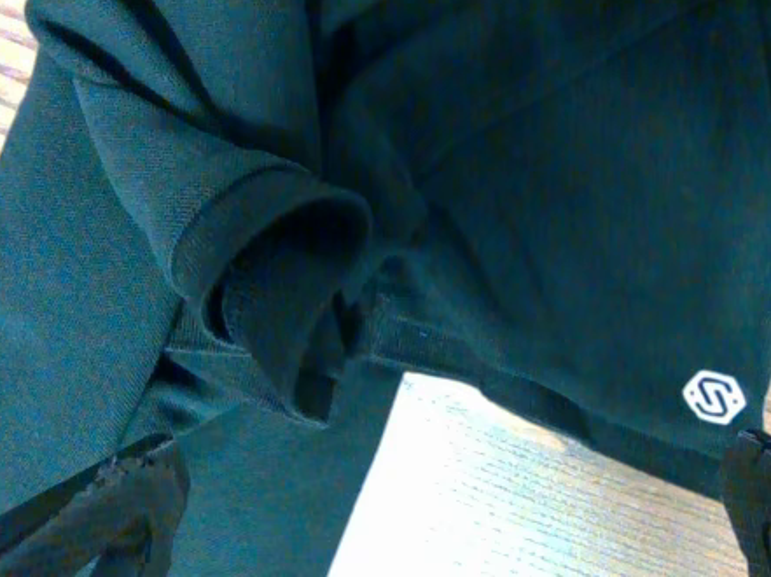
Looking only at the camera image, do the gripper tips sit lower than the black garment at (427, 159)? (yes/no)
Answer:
Yes.
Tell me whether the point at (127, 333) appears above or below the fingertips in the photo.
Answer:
Above.
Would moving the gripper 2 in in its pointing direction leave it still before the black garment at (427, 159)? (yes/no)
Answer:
Yes.
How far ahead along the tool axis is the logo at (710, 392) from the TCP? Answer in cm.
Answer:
8.0 cm.
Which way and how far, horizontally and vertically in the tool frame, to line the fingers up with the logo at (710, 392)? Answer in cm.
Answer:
Right: 8.5 cm and down: 5.0 cm.
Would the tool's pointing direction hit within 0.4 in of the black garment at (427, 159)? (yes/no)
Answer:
No.
